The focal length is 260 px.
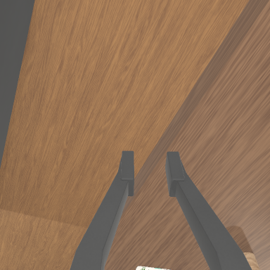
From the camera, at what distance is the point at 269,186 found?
25.2 cm

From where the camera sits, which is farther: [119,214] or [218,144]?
[218,144]

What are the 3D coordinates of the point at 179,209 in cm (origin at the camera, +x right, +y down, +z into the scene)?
(4.5, 7.6, 27.2)

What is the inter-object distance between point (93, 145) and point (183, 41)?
0.652 metres

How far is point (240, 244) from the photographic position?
31.0 centimetres

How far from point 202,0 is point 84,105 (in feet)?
2.063

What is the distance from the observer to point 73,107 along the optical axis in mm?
1191

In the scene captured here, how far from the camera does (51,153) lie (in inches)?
53.14

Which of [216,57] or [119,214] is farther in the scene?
[216,57]

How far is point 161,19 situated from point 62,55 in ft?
1.350

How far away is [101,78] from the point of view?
1.110 meters

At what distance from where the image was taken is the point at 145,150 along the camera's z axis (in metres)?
1.341

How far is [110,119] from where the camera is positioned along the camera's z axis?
123.0 cm

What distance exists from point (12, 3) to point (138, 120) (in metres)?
0.688

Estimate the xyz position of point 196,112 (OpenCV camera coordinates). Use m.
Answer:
(0.047, -0.017, 0.204)

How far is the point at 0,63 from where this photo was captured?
2.683 feet

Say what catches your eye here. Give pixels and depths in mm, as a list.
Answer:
- cylinder (252, 261): 310 mm
